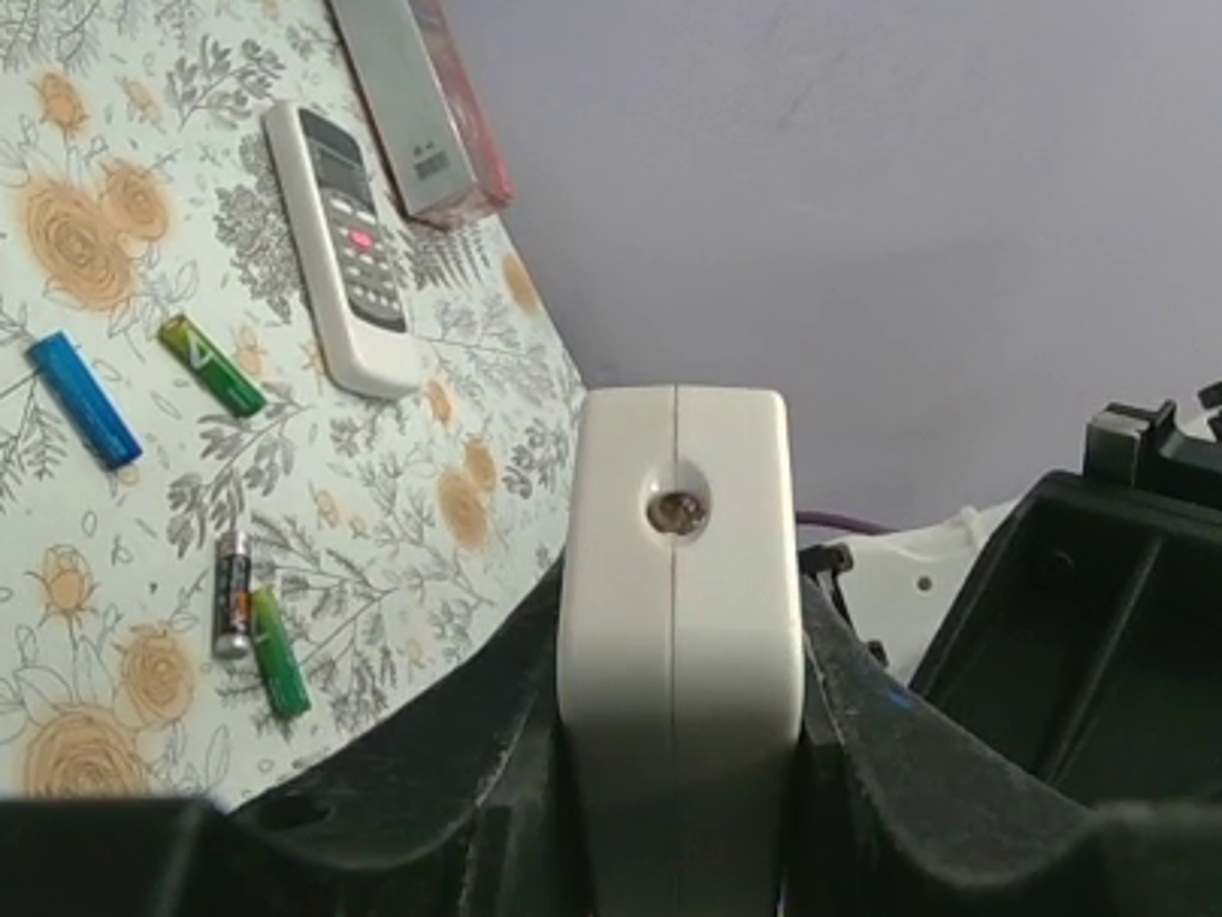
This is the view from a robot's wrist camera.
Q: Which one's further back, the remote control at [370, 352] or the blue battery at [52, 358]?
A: The remote control is more distant.
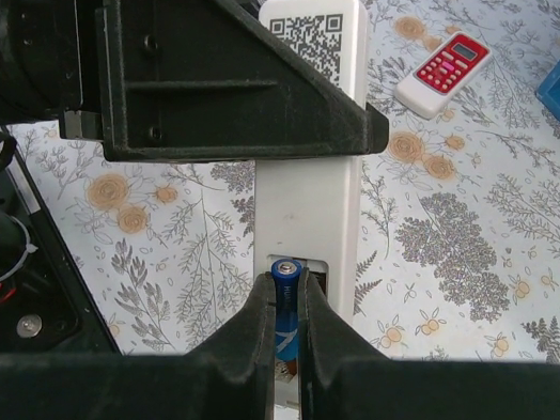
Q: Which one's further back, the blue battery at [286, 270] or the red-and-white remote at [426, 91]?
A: The red-and-white remote is more distant.
